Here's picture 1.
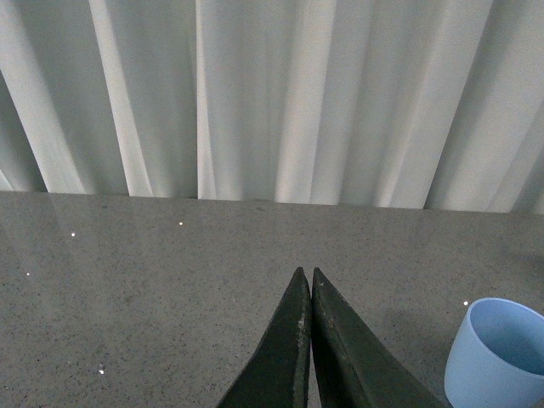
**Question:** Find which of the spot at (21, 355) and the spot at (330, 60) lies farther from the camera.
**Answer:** the spot at (330, 60)

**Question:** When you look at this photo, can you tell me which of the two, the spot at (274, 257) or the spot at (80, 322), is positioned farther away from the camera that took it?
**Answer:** the spot at (274, 257)

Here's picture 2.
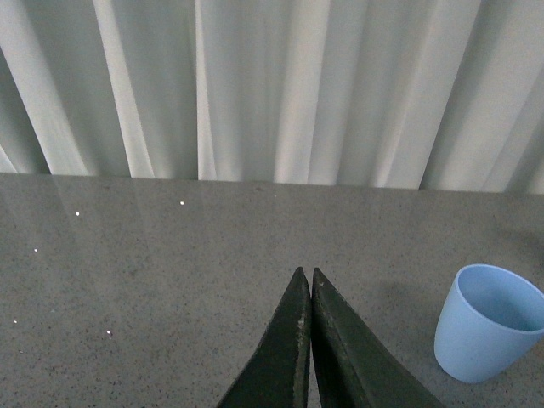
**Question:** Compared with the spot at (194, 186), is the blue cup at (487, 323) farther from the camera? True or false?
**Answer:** false

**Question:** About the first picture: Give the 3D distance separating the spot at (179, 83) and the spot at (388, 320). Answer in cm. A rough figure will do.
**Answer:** 47 cm

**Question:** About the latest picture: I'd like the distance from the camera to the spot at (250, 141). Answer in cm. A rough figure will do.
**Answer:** 63 cm

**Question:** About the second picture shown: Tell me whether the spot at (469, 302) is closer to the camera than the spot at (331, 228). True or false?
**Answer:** true

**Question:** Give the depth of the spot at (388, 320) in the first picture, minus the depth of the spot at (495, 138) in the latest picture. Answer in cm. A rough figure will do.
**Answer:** -16 cm

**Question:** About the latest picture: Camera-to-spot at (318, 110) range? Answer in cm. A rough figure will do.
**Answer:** 56 cm

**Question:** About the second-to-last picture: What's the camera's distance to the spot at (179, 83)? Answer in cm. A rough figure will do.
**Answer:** 56 cm

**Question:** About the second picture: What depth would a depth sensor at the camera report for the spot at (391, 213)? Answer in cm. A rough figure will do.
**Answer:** 58 cm

